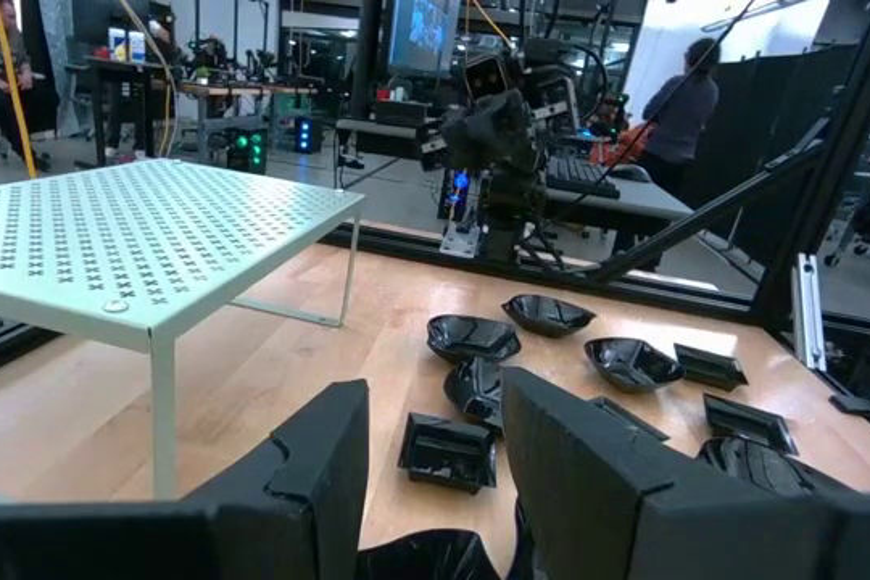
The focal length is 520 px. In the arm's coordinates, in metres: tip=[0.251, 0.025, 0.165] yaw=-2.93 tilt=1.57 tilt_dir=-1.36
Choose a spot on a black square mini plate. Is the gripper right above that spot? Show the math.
Black square mini plate: at (737, 419)
Where the gripper would land: below the picture
Offset right in the picture ≈ 0.309 m
Offset up in the picture ≈ 0.275 m
Picture right, in the arm's axes = (cos(yaw), sin(yaw)) = (cos(-2.93), sin(-2.93)) = (-0.978, -0.210)
Picture up, in the arm's axes = (-sin(yaw), cos(yaw)) = (0.210, -0.978)
Move = offset right × picture right + offset up × picture up = 0.309 × (-0.978, -0.210) + 0.275 × (0.210, -0.978) = (-0.244, -0.334) m
Goal = tip + move = (0.251, 0.025) + (-0.244, -0.334) = (0.007, -0.309) m
Length of the move = √((-0.244)² + (-0.334)²) = 0.414 m
Lined up (within 0.02 m)? 0.414 ≥ 0.02, so no
